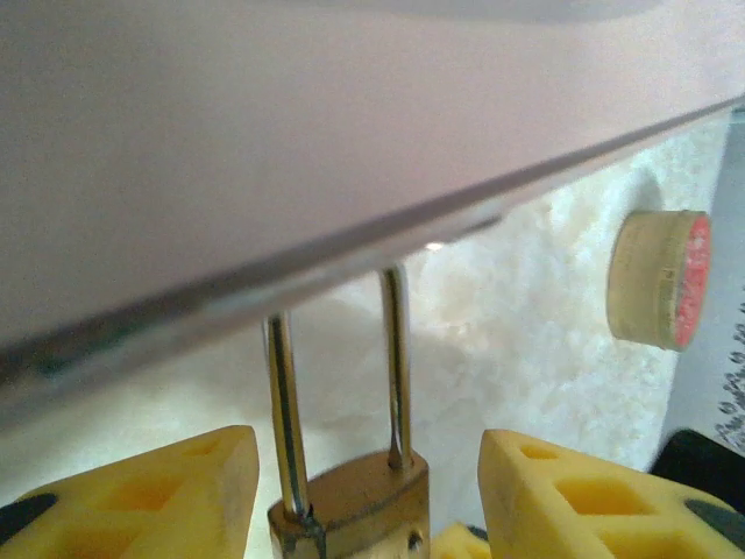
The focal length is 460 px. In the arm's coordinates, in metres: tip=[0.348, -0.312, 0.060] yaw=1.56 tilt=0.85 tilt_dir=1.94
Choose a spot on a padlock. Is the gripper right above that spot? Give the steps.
Padlock: pixel (350, 509)
Going straight down, the gripper lands at: (248, 389)
Gap right in the picture ≈ -0.010 m, after correcting for the viewing angle (in raw pixels, the point is right of the landing spot)
Gap up in the picture ≈ -0.005 m
Picture right, in the arm's axes = (cos(yaw), sin(yaw)) = (cos(1.56), sin(1.56)) = (0.011, 1.000)
Picture up, in the arm's axes = (-sin(yaw), cos(yaw)) = (-1.000, 0.011)
Move = gap right × picture right + gap up × picture up = -0.010 × (0.011, 1.000) + (-0.005) × (-1.000, 0.011) = (0.005, -0.010) m
Goal = tip + move = (0.348, -0.312) + (0.005, -0.010) = (0.353, -0.322) m
Length of the move = √(0.005² + (-0.010)²) = 0.011 m
Lined up (within 0.02 m)? 0.011 < 0.02, so yes
